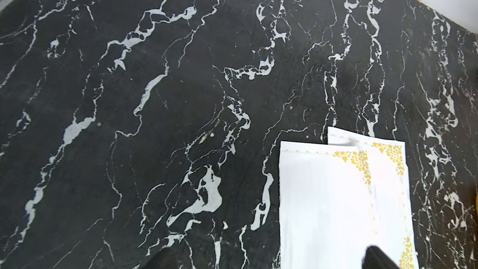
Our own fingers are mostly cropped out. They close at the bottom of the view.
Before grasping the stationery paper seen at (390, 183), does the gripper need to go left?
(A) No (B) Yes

A

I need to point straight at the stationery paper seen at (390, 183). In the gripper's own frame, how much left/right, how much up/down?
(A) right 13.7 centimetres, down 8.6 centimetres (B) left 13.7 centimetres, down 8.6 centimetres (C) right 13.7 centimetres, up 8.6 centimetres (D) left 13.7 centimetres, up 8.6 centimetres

A

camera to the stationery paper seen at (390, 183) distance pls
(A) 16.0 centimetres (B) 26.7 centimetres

B

